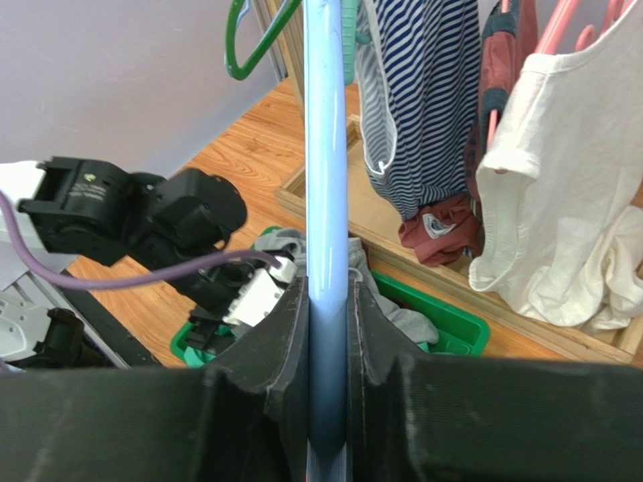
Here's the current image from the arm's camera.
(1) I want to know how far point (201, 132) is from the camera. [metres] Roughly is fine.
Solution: 1.01 metres.
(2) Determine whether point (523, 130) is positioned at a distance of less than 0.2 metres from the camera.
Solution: No.
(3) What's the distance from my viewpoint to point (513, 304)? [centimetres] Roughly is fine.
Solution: 52 centimetres.
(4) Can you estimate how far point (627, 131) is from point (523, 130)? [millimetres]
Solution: 224 millimetres.
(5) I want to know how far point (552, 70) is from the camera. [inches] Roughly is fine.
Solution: 10 inches.
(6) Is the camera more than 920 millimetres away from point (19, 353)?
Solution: No.
